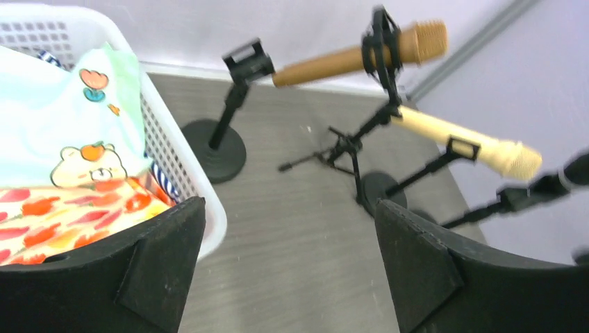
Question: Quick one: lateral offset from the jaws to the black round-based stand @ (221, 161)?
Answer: left: 107 millimeters

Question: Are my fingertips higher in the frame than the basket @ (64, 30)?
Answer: nope

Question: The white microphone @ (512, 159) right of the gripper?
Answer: yep

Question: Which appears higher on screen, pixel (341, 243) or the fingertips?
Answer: the fingertips

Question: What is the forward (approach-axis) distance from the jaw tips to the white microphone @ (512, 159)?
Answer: 179 millimeters

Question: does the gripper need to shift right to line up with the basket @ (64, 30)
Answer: nope

